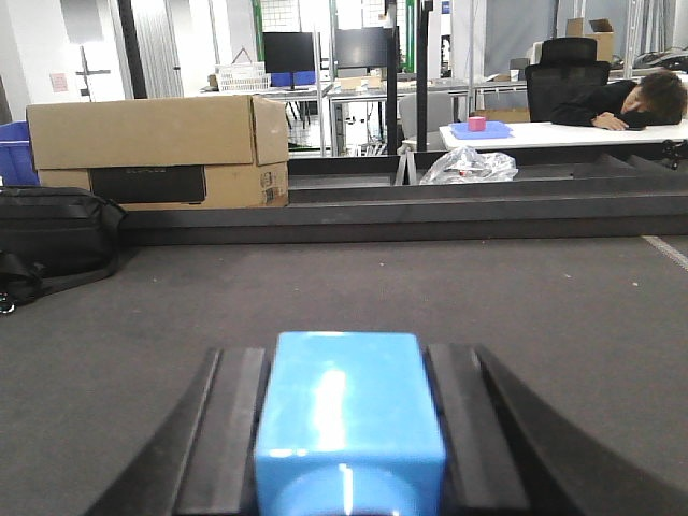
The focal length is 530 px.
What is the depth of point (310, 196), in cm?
127.6
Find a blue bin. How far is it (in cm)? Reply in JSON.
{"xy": [17, 171], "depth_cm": 169.0}
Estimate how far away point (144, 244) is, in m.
1.092
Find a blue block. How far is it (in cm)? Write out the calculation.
Location: (349, 443)
Edge pixels: (259, 424), (438, 424)
Size in pixels = 438 - 259 = 179 px
Physical size ≈ 2.8 cm
Depth = focal length · physical size / size in pixels = 530 · 2.8 / 179 = 8.3 cm
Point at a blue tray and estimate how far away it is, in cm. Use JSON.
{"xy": [496, 129], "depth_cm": 227.3}
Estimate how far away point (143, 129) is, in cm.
103.5
